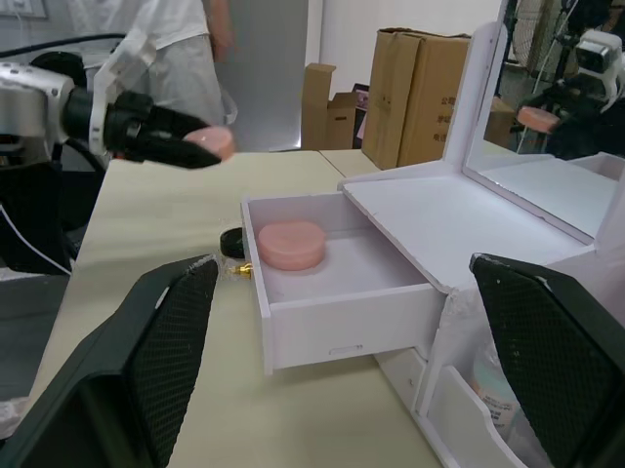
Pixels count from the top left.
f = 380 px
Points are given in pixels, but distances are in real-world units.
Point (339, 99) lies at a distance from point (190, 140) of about 66.5 cm.
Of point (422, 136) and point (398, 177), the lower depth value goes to point (398, 177).
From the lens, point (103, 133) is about 31.0 cm away.
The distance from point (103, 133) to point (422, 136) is 49.8 cm.
